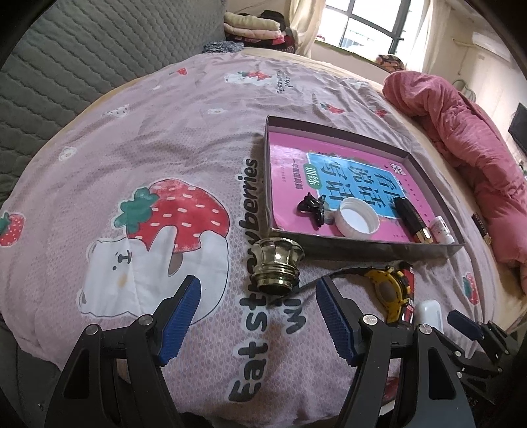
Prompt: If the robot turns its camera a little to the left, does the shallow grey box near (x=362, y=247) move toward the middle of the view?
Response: No

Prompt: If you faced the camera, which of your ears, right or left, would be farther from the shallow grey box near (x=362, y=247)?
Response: Right

